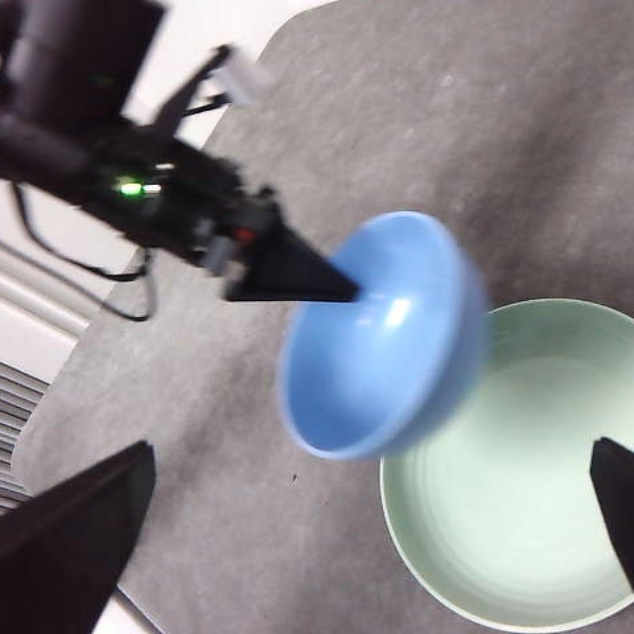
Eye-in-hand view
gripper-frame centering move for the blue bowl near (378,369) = Right 0.003 m and down 0.094 m.
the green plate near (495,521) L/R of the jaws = Right.
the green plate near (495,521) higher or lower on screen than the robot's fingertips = Lower.
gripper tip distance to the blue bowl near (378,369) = 0.249 m.
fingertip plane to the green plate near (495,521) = 0.188 m.
